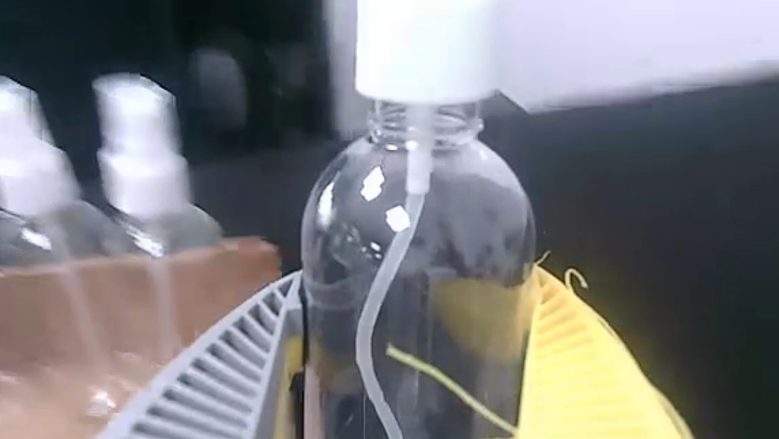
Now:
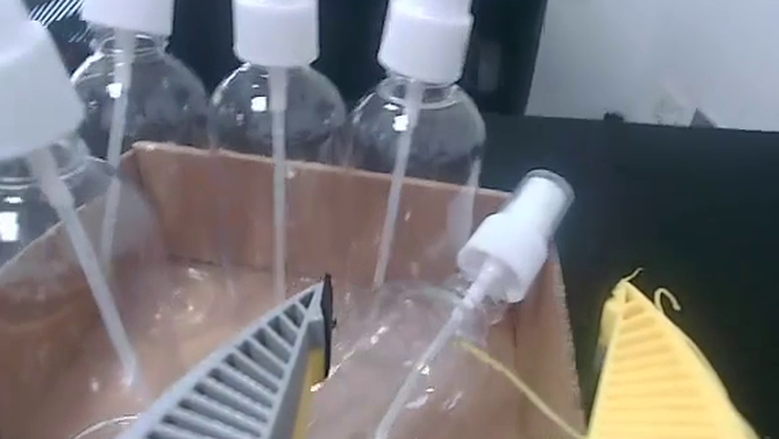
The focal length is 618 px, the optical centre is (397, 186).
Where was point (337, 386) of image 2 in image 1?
hidden
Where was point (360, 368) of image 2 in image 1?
hidden
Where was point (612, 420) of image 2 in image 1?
on the gripper
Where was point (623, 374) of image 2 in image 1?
on the gripper
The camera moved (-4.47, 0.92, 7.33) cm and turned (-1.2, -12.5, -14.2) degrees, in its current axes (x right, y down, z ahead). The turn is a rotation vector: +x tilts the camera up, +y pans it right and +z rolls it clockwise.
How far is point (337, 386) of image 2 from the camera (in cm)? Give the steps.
In image 1: hidden, so can't triangulate
Depth by eye ≈ 21.2 cm
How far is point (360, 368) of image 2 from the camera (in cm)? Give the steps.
In image 1: hidden, so can't triangulate
Depth by eye ≈ 21.7 cm
